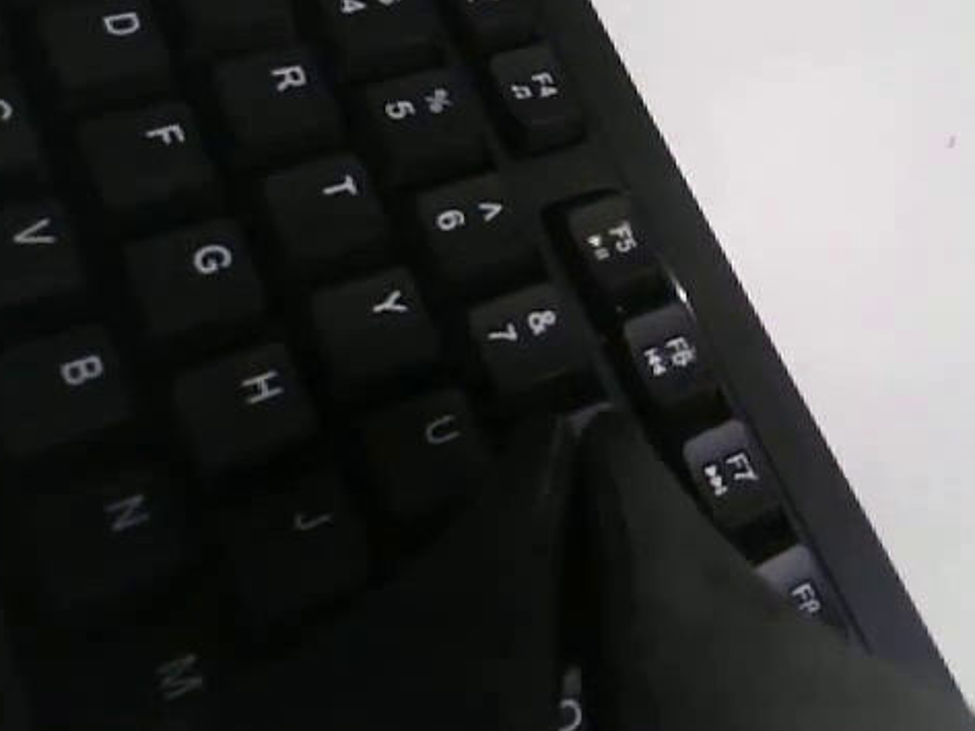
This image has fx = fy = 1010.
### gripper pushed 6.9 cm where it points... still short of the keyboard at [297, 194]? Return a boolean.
False

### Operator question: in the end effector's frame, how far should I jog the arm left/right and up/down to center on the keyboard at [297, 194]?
3.8 cm to the left, then 3.2 cm up

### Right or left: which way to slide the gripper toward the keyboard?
Left

